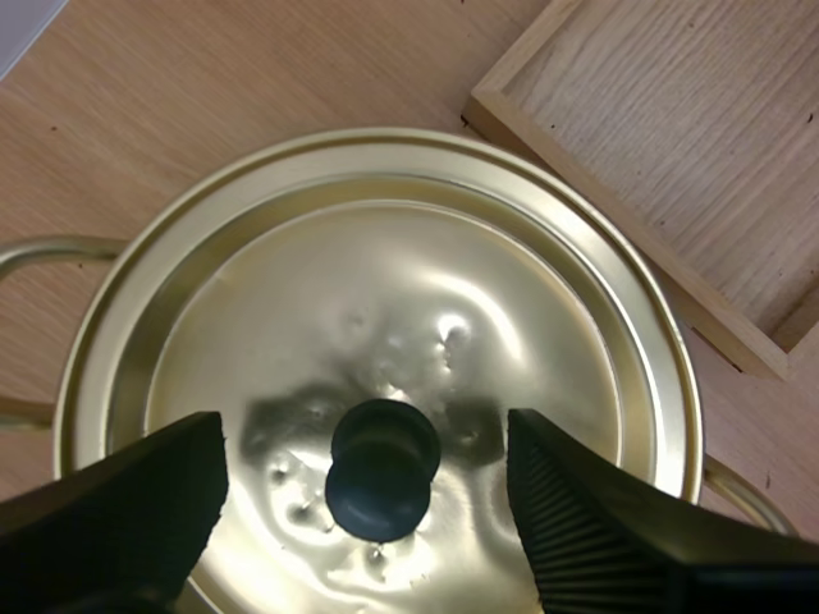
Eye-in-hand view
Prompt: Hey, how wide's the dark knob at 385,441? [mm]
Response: around 22 mm

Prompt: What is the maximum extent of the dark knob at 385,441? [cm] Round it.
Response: around 3 cm

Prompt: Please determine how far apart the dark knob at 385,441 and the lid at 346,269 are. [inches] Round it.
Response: around 2 in

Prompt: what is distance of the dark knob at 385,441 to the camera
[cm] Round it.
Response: around 11 cm

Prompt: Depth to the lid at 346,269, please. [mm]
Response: around 135 mm

